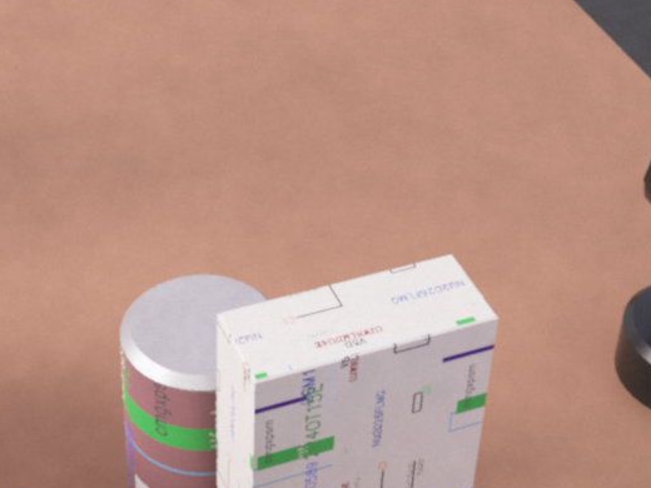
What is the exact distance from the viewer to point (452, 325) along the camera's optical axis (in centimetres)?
57.2

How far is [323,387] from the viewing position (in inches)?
22.15

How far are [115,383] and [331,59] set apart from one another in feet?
1.000

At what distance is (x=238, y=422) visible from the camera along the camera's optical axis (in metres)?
0.579

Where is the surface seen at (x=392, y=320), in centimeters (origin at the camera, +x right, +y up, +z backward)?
(2.4, -2.7, -57.3)

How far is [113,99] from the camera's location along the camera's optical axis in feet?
3.128

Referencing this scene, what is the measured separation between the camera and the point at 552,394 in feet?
2.568

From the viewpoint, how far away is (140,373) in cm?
61.8

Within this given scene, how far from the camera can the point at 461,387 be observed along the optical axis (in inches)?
23.38

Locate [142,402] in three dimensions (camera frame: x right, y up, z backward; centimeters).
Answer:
(-7.2, -6.2, -62.8)

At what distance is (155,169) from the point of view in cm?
90.4

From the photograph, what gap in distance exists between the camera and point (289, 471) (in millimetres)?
585

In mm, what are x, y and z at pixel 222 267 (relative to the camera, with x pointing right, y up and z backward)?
(-54, -12, -843)
